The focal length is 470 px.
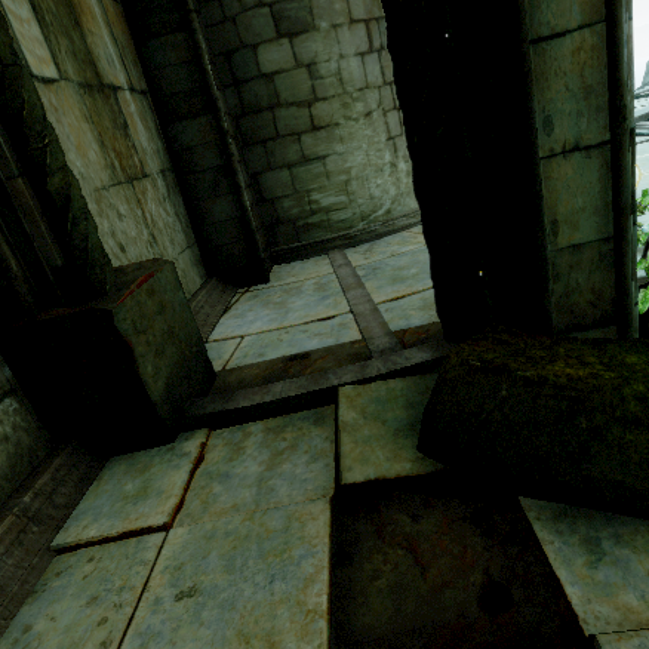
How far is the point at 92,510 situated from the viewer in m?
2.58

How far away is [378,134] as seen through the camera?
669 cm

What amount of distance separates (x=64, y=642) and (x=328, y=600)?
1.04 metres

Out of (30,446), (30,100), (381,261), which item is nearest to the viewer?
(30,100)

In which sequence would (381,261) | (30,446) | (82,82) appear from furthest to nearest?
1. (381,261)
2. (82,82)
3. (30,446)

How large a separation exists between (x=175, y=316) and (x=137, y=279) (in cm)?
36

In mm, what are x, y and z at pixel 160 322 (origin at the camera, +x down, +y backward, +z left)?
(-22, -3141, 1047)

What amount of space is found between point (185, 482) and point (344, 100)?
18.2ft

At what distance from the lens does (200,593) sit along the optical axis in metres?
1.92

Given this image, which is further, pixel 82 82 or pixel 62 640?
pixel 82 82

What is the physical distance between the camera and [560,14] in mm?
2030

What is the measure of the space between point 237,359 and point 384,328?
4.28 ft

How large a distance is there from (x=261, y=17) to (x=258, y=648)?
659cm

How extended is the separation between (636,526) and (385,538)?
0.95 m

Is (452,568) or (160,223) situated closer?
(452,568)

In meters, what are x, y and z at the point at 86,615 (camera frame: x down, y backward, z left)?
(1.16, -2.01, 0.94)

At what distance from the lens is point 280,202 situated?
6847 millimetres

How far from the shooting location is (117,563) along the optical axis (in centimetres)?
222

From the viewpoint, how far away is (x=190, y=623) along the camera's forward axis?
181 centimetres

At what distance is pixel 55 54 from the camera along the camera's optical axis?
3.90 meters

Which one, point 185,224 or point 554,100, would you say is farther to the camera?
point 185,224

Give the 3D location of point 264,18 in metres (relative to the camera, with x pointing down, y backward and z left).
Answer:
(-3.89, -5.94, 0.74)

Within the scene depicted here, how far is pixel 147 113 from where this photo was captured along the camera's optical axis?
215 inches
